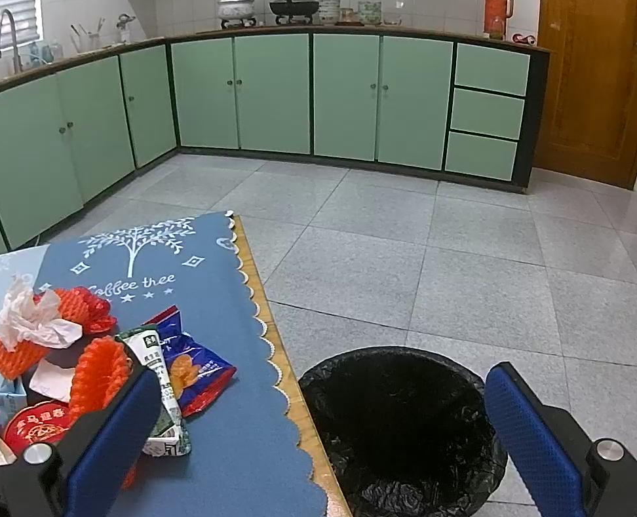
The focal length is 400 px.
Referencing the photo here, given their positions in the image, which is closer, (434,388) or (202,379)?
(202,379)

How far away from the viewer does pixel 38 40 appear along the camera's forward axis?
5.495ft

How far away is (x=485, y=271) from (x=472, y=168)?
2.670 feet

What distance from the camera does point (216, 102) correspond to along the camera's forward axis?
89.08 inches

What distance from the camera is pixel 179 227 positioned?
2.084 ft

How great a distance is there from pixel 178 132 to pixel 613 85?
9.424 ft

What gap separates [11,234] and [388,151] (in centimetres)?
193.4

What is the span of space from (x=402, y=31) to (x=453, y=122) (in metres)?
0.533

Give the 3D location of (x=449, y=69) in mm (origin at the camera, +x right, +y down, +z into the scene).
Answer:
(641, -925, 1741)

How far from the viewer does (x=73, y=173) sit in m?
1.686

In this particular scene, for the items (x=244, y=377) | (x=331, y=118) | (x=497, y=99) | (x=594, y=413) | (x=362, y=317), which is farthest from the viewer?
(x=331, y=118)

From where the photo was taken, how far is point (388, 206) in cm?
183.5

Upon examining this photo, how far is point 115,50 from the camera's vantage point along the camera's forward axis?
1.751 m

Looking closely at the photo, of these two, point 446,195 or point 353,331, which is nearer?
point 353,331

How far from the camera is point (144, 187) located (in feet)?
6.821

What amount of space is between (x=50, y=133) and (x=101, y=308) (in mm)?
1564

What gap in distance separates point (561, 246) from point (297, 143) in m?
1.509

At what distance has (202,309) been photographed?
18.70 inches

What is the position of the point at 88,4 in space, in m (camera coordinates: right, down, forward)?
(-1.520, -1.657, 1.926)

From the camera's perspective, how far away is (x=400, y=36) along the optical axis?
173.0 cm

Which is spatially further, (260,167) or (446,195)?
(260,167)

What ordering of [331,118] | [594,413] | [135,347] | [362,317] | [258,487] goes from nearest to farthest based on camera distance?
1. [258,487]
2. [135,347]
3. [594,413]
4. [362,317]
5. [331,118]

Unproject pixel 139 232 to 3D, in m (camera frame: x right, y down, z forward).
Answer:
(-0.298, -0.042, 0.626)
